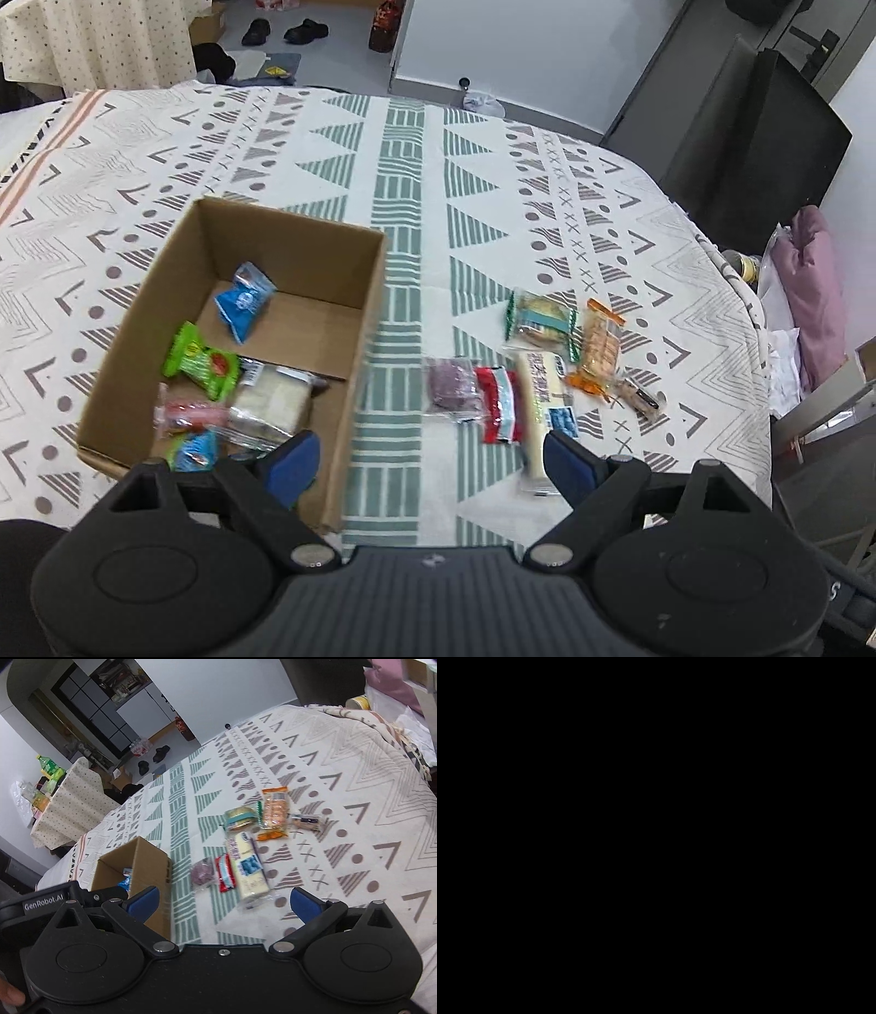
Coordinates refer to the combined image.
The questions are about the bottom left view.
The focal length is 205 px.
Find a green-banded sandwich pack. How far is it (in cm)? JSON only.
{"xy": [240, 818], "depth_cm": 35.9}
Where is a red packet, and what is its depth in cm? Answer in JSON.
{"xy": [225, 872], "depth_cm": 32.1}
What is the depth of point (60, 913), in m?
0.062
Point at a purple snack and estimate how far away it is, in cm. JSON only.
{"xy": [203, 873], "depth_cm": 32.6}
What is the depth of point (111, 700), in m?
2.191
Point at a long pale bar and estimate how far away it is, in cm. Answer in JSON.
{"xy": [247, 870], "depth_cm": 28.9}
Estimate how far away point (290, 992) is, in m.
0.038
